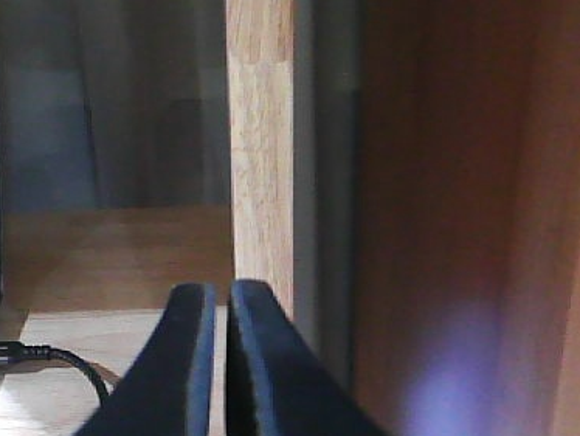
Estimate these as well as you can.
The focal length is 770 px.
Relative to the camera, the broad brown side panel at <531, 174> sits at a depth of 33.2 centimetres.
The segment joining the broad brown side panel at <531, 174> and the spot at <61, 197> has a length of 37.4 centimetres.
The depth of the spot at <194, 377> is 8.9 centimetres.
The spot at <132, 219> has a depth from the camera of 56.0 centimetres.
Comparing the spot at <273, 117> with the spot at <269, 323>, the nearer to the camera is the spot at <269, 323>.
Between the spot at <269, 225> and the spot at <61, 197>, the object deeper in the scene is the spot at <61, 197>.
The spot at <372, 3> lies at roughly 62.7 centimetres from the camera.
